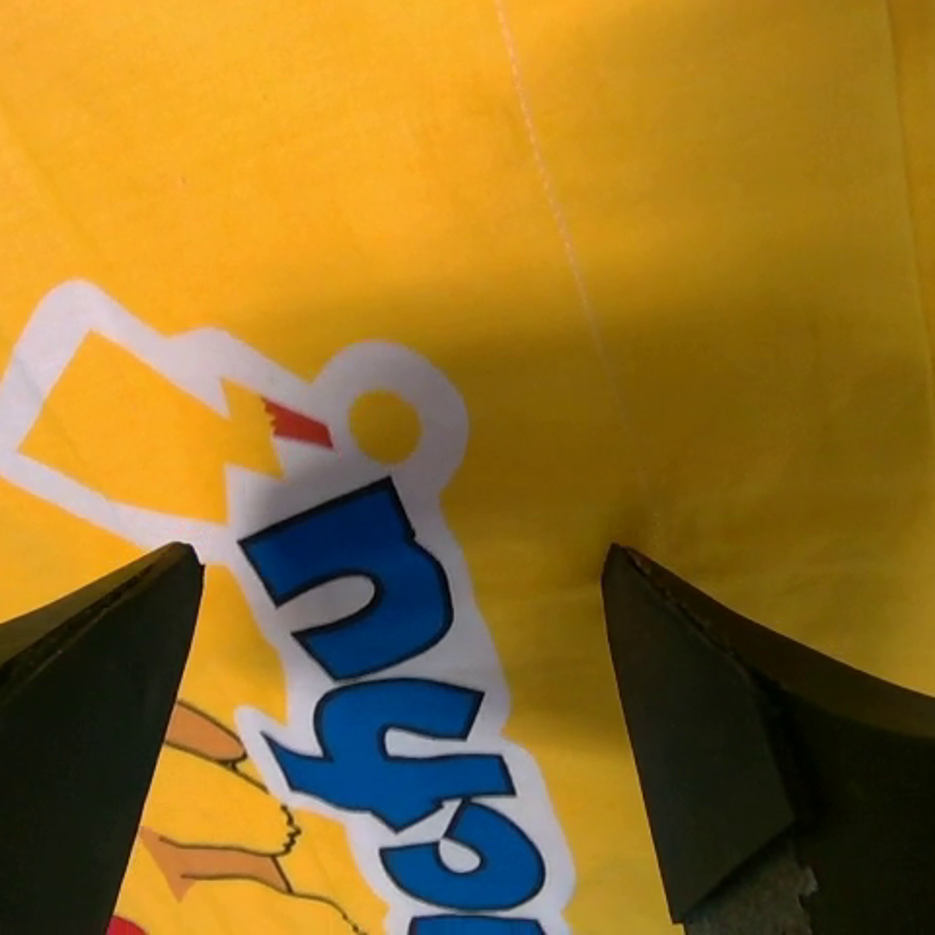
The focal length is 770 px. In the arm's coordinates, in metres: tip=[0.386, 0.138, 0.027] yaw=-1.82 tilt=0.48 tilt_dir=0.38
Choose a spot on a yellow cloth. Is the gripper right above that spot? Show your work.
Yellow cloth: at (655, 223)
Spot straight below the gripper: (418, 534)
Error right in the image ≈ 0.039 m
Error up in the image ≈ 0.066 m
Image right, in the arm's axes = (cos(yaw), sin(yaw)) = (cos(-1.82), sin(-1.82)) = (-0.247, -0.969)
Image up, in the arm's axes = (-sin(yaw), cos(yaw)) = (0.969, -0.247)
Move = error right * image right + error up * image up = 0.039 * (-0.247, -0.969) + 0.066 * (0.969, -0.247) = (0.054, -0.054) m
Target = tip + move = (0.386, 0.138) + (0.054, -0.054) = (0.440, 0.084) m
Distance to move = sqrt(0.054^2 + (-0.054)^2) = 0.076 m
Lined up (within 0.02 m)? 0.076 >= 0.02, so no
